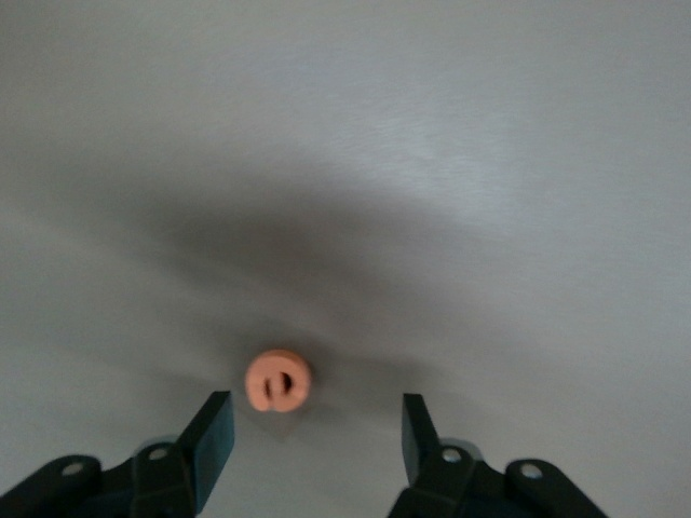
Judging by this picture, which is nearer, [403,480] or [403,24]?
[403,24]

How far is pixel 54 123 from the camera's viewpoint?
0.544 ft

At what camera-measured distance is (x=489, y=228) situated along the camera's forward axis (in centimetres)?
16.9

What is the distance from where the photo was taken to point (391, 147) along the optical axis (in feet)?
0.54

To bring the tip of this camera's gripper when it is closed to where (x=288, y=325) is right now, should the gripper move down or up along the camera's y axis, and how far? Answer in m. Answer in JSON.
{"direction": "up", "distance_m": 0.032}

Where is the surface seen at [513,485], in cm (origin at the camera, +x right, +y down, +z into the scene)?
(4.0, 5.5, 10.0)

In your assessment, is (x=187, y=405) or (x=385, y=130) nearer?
(x=385, y=130)

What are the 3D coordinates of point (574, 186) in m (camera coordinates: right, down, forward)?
(0.090, -0.030, 0.166)

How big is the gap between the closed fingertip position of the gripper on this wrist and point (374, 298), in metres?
0.05

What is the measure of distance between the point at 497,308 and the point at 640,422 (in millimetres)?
84

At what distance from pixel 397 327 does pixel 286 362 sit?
0.05 metres

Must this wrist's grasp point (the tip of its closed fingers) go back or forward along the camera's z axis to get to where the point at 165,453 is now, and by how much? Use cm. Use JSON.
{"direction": "back", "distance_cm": 5.2}

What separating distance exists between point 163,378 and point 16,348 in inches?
2.60

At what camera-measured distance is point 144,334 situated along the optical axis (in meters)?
0.18

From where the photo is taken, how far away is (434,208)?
16.8cm

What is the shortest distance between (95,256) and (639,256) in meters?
0.23

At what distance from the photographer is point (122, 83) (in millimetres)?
163

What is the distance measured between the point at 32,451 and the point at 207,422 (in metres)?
0.12

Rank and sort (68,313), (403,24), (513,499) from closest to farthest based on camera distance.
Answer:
(513,499), (403,24), (68,313)

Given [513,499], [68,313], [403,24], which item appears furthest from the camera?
[68,313]

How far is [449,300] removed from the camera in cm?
17.4

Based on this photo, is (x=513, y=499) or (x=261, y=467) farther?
(x=261, y=467)

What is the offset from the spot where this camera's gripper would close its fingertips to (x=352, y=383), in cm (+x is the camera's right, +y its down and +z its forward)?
(1.3, -0.6, 1.7)

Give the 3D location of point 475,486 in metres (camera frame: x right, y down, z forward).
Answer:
(0.032, 0.057, 0.105)

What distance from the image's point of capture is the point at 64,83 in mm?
163

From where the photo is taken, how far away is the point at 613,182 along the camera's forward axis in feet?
0.54
